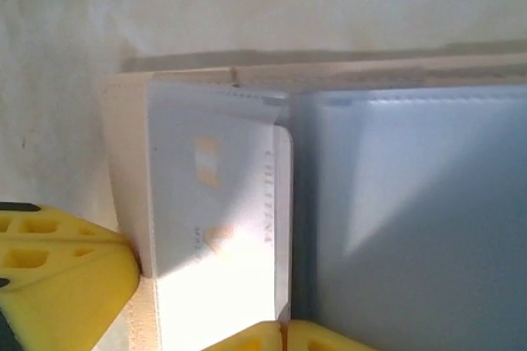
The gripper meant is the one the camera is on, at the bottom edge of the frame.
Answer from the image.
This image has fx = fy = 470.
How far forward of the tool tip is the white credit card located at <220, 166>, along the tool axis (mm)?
24 mm.
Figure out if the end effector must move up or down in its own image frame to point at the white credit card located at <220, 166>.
Up.
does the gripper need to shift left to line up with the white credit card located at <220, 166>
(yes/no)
Yes
